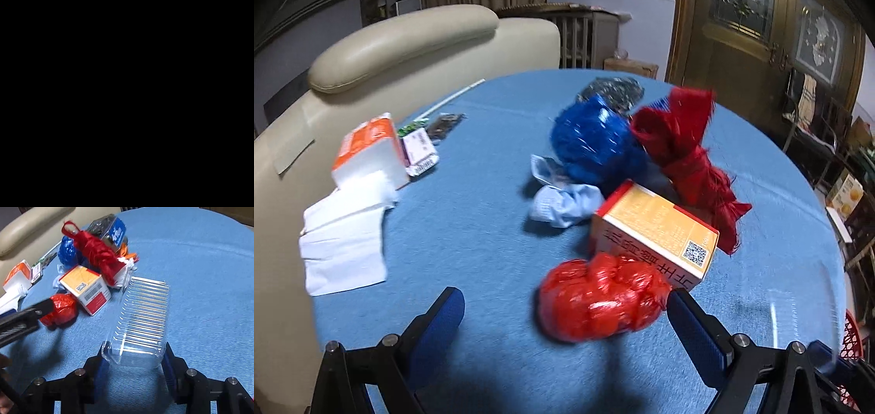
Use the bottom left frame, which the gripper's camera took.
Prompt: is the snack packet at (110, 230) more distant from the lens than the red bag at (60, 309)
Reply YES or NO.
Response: YES

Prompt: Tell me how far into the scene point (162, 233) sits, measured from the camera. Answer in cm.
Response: 32.7

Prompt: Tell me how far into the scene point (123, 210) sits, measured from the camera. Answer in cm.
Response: 187.4

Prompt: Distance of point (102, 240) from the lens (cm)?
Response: 22.2

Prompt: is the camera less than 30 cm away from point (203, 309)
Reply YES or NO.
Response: YES

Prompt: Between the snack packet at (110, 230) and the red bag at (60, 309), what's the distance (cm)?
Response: 15.7

